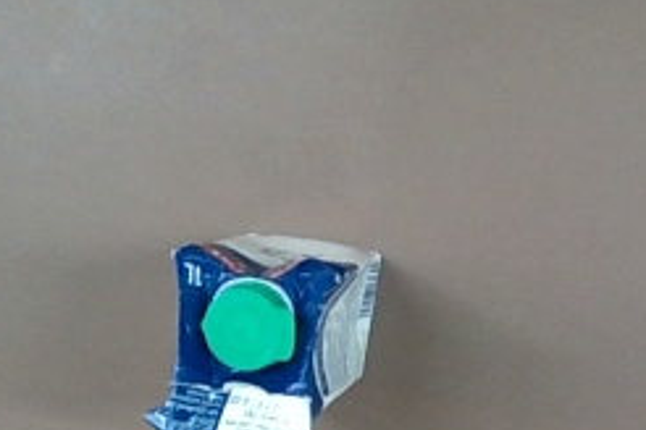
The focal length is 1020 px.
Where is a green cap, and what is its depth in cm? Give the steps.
Pixel: (250, 336)
Edge pixels: (203, 325), (295, 325)
Size in the image = 295 - 203 = 92 px
True size ≈ 3.4 cm
Distance from the camera = focal length * true size / size in the image = 1020 * 3.4 / 92 = 37.7 cm
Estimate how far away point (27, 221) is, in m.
0.56
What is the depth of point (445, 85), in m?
0.54
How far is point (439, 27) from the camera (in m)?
0.54
